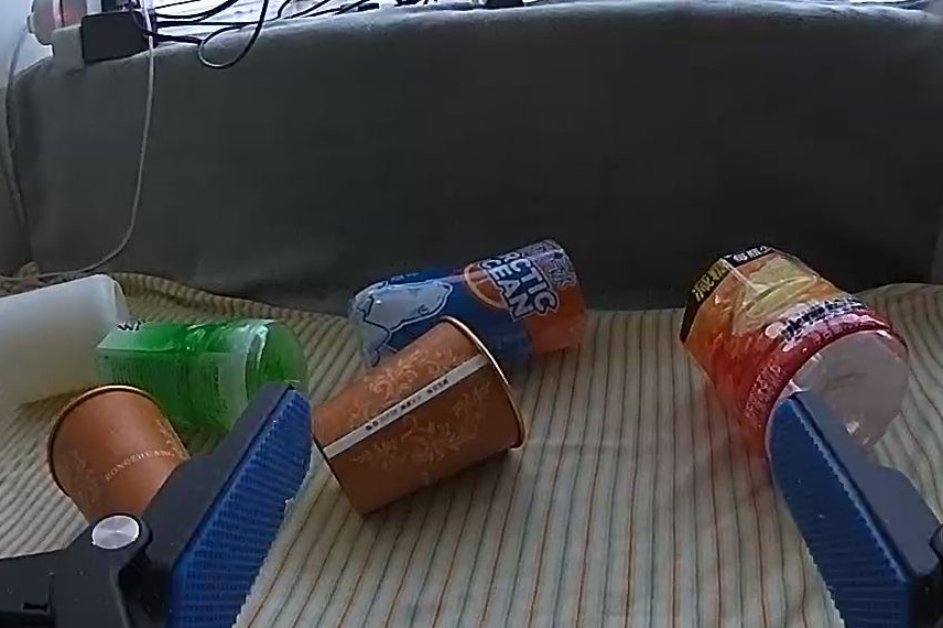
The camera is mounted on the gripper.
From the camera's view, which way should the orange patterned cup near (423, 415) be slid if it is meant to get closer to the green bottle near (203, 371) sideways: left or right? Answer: left
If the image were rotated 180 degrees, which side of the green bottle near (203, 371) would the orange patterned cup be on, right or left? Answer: left
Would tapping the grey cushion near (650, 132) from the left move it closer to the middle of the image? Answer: no
